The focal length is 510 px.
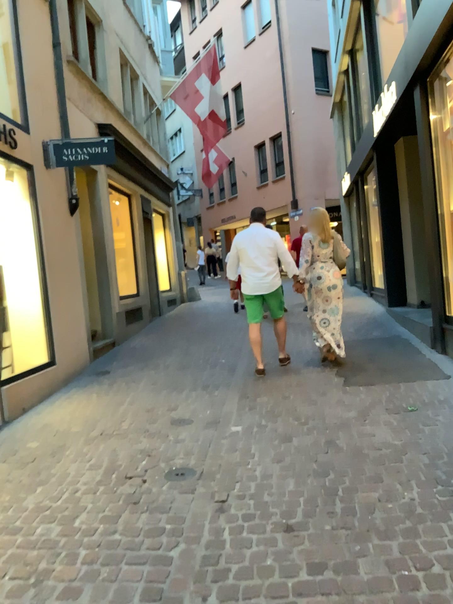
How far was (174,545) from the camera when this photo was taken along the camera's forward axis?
93.7 inches

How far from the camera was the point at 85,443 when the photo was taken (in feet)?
12.1

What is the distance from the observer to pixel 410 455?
3012 mm

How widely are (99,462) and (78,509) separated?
0.60m

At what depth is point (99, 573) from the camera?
2213 millimetres

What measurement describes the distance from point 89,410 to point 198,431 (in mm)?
1212

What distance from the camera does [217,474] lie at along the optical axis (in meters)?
3.07

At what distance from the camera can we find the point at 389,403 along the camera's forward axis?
394cm

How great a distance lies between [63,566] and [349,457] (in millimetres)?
1702

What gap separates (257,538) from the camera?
236 centimetres

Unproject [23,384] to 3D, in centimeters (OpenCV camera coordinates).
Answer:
(-188, 83, 473)

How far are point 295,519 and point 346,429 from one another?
1190mm

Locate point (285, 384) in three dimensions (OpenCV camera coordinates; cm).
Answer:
(57, 85, 482)

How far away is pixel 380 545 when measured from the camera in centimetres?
219

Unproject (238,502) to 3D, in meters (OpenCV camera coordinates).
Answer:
(0.07, 1.11, 2.71)

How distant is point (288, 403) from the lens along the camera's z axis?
14.0 feet
